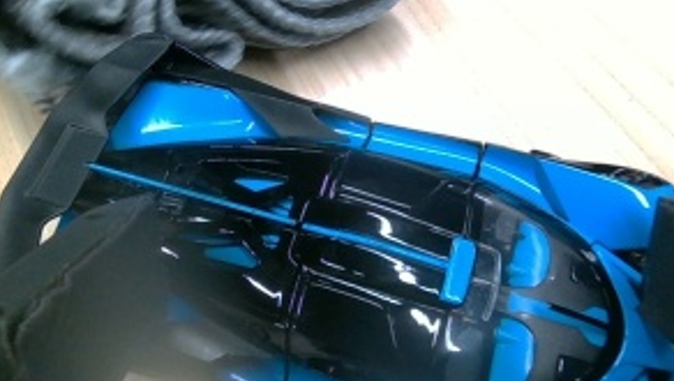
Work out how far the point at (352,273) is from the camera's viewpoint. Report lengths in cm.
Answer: Approx. 8.9 centimeters
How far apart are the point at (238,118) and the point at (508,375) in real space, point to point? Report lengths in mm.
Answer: Approx. 74 millimeters
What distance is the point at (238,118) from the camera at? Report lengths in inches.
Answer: Approx. 4.3 inches
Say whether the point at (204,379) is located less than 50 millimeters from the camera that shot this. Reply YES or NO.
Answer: NO
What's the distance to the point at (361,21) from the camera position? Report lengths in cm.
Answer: Approx. 14.0 centimeters
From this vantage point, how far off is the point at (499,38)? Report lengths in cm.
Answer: Approx. 14.8 centimeters
